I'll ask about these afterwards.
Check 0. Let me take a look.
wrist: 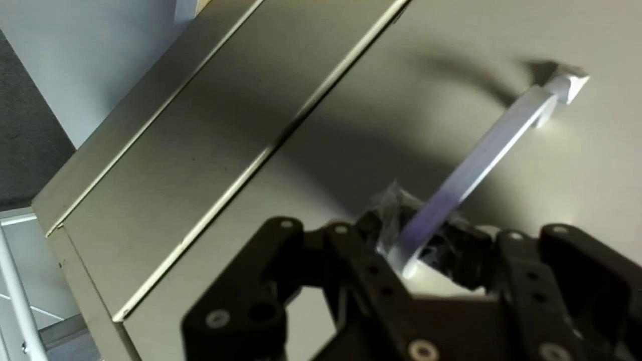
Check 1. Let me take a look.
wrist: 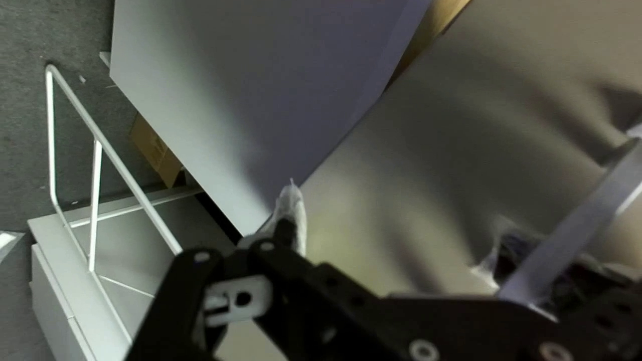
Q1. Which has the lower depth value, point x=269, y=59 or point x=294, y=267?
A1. Point x=294, y=267.

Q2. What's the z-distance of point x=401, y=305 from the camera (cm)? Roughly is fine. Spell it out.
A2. Nine centimetres.

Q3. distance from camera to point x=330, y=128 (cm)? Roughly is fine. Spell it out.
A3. Fifty centimetres.

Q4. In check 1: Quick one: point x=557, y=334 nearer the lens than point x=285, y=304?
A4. Yes.

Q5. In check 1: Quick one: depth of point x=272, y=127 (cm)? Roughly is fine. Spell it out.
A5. Fifty-seven centimetres.

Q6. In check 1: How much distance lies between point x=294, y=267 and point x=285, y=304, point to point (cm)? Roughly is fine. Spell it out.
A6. One centimetre.

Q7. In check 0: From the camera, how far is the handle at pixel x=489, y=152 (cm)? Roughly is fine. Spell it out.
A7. Thirteen centimetres.

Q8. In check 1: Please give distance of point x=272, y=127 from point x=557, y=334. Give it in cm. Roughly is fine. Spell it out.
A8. Fifty-two centimetres.

